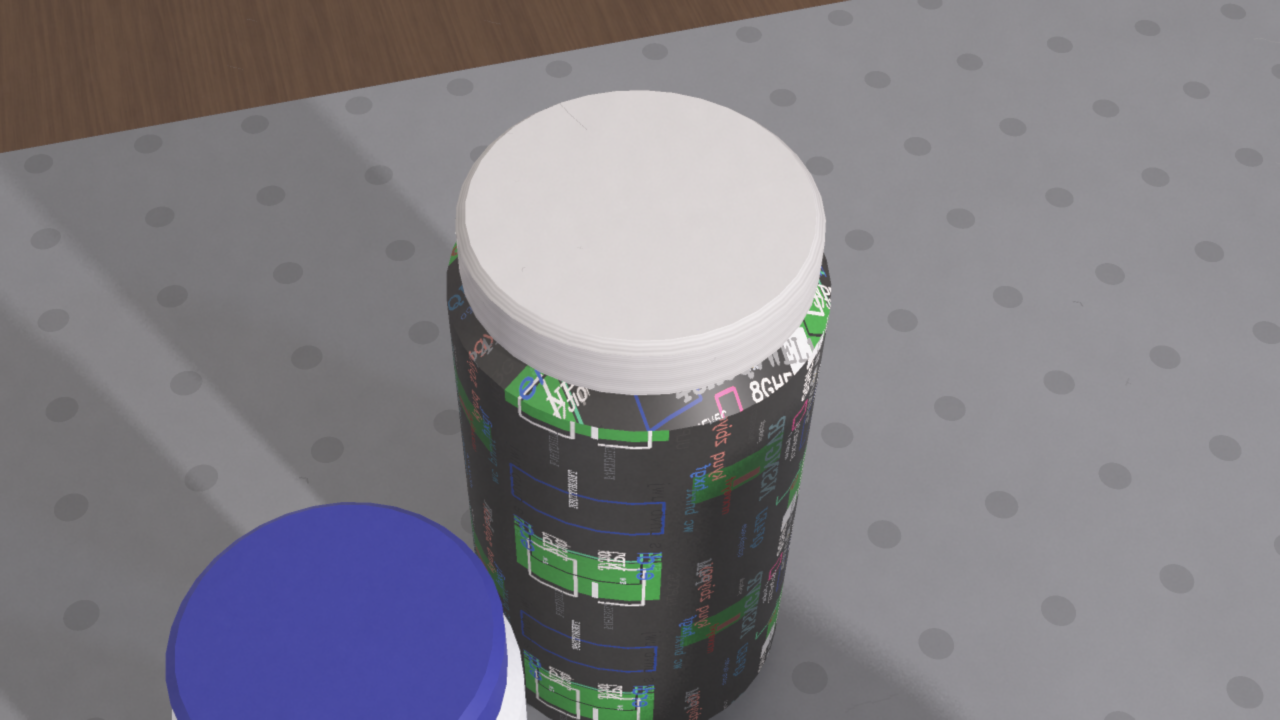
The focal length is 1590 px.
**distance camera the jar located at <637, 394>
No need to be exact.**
Roughly 0.29 metres.

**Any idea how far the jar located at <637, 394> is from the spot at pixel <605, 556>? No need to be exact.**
Roughly 0.05 metres.

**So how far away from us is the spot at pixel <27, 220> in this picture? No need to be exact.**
Roughly 0.51 metres.

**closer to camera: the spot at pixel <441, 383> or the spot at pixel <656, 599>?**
The spot at pixel <656, 599>.

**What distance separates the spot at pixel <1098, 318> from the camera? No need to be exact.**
Roughly 0.49 metres.

